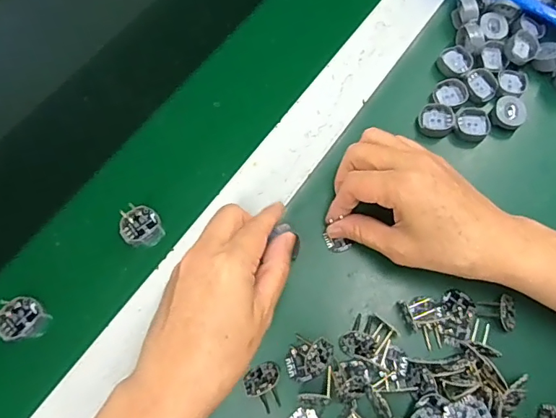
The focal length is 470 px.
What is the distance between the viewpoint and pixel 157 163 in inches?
16.24

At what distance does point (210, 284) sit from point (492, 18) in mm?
339

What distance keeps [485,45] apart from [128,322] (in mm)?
367

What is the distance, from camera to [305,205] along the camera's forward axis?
37.1 centimetres

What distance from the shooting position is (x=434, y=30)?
1.349ft

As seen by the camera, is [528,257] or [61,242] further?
[61,242]

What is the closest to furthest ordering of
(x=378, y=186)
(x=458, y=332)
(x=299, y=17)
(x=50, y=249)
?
(x=378, y=186) → (x=458, y=332) → (x=50, y=249) → (x=299, y=17)

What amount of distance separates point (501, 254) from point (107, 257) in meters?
0.294

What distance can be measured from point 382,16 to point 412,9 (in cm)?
3.0

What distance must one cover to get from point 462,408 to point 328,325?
0.100 meters

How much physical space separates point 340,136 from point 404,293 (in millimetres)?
133

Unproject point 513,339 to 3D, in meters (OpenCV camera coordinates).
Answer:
(0.168, 0.090, 0.338)

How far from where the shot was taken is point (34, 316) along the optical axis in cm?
36.4

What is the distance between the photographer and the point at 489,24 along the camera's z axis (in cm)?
40.0

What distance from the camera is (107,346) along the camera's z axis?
35.1 centimetres

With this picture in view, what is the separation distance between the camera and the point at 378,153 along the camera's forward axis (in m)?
0.330

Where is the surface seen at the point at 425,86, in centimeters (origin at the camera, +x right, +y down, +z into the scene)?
(13.2, -11.0, 40.1)

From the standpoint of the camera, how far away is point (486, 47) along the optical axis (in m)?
0.398

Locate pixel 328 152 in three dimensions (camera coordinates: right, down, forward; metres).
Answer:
(0.043, -0.048, 0.385)

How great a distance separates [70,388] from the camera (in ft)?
1.131

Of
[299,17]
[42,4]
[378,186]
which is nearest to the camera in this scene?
[378,186]

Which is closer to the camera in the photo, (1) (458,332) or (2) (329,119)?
(1) (458,332)

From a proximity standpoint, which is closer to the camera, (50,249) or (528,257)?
(528,257)
